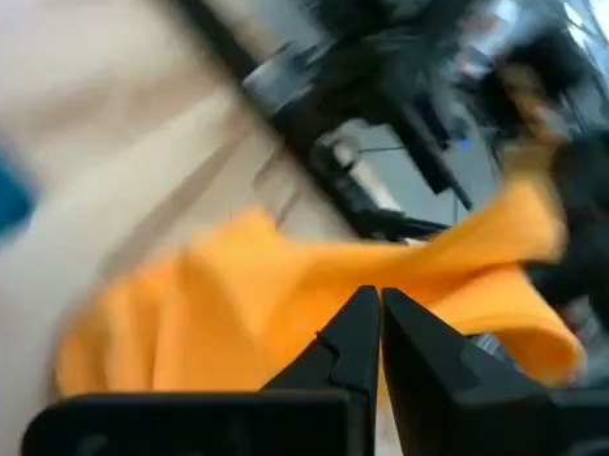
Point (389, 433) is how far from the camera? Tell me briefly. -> Looking through the camera, point (389, 433) is about 42.4 cm away.
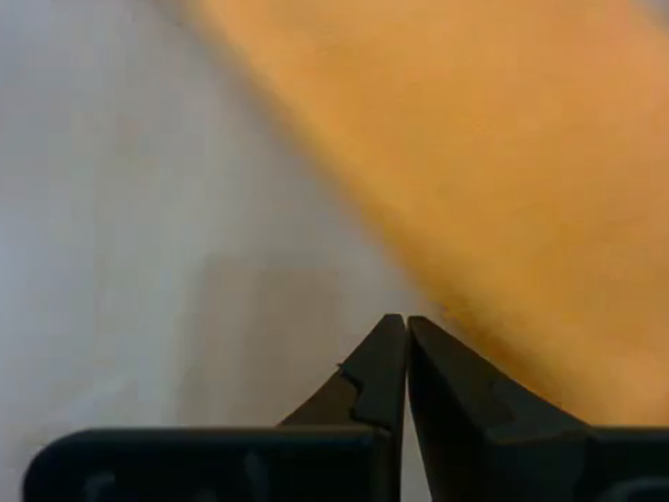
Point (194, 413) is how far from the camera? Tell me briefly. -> Looking through the camera, point (194, 413) is about 11.9 cm away.
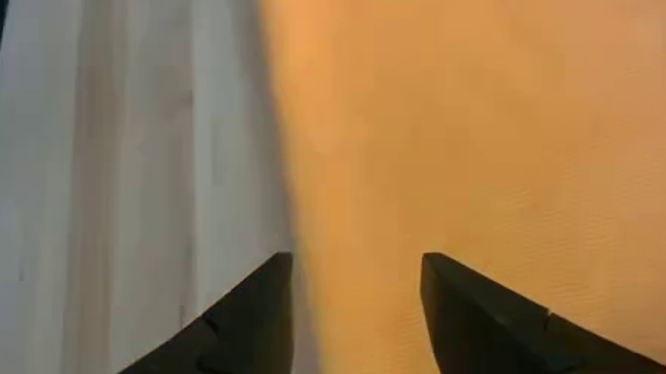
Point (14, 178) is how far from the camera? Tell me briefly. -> Looking through the camera, point (14, 178) is about 26.6 cm away.
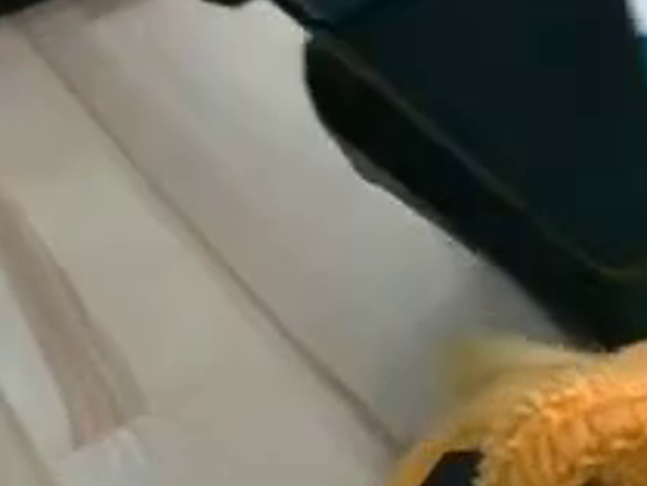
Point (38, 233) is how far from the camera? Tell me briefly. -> Looking through the camera, point (38, 233) is about 44.7 cm away.
